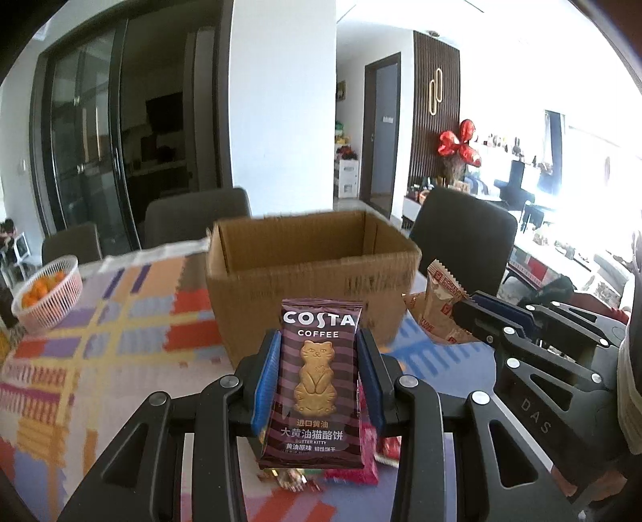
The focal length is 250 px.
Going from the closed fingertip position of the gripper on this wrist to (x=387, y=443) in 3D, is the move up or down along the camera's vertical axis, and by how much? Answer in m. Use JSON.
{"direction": "down", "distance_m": 0.135}

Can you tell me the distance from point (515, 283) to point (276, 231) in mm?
2236

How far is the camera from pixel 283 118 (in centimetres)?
114.4

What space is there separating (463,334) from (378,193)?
367.5 centimetres

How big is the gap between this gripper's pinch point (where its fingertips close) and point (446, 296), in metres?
0.091

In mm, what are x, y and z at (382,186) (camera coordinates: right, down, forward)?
(951, -1269, 3394)

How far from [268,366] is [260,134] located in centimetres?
135.5

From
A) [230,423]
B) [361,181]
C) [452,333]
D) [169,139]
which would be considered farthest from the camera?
[361,181]

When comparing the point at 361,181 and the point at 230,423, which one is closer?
the point at 230,423

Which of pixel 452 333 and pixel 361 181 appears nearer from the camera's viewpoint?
pixel 452 333

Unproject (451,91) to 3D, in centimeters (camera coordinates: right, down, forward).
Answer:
(144.6, -196.2, 183.2)

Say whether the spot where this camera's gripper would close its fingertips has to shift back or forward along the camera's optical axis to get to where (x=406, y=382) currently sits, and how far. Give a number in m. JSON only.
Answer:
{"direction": "back", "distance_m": 0.056}

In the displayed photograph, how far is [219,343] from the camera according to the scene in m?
0.332

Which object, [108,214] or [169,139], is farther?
[169,139]

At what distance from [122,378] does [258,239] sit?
29.9cm

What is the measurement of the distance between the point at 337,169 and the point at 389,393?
146.63 inches

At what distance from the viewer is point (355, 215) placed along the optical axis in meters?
0.369

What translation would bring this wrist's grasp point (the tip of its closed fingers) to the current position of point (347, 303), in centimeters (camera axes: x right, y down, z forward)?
(1.6, -1.8, 0.3)

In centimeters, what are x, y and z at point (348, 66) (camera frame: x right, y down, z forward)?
(48.8, -325.3, 286.2)

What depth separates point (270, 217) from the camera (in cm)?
33.9

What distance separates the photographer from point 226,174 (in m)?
1.217

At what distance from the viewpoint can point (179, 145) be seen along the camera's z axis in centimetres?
263.6

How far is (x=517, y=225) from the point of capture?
533 mm

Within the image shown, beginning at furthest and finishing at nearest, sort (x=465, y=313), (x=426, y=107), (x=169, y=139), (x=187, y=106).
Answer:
1. (x=169, y=139)
2. (x=426, y=107)
3. (x=187, y=106)
4. (x=465, y=313)

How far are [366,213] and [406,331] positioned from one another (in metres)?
0.193

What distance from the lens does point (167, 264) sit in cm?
52.4

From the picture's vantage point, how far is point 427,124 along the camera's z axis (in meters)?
2.028
